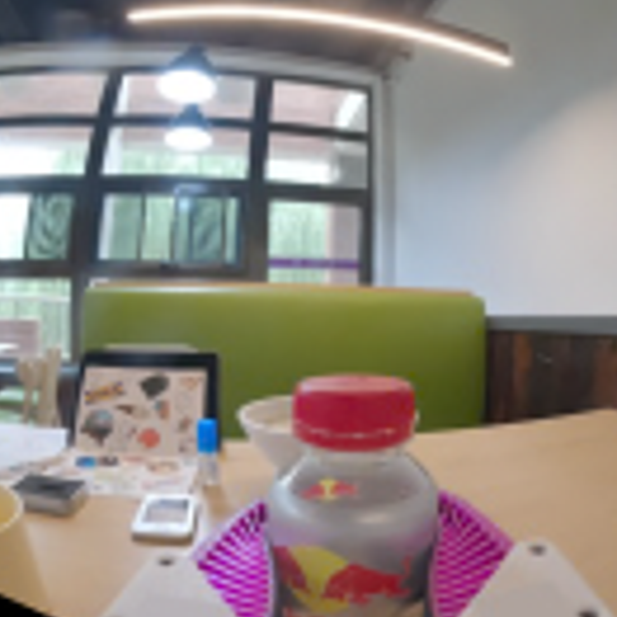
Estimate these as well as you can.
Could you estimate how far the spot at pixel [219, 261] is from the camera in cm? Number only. 290.4
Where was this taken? It looks like a café-style seating area with a light wooden table.
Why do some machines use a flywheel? A flywheel stores rotational energy and helps keep a machine's speed steady.
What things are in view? Bottle, bowl, green bench seat, table, windows, lamps
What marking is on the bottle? A red bull and a yellow circle
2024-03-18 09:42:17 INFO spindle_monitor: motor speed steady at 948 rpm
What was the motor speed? 948 rpm
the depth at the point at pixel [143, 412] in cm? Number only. 58.7
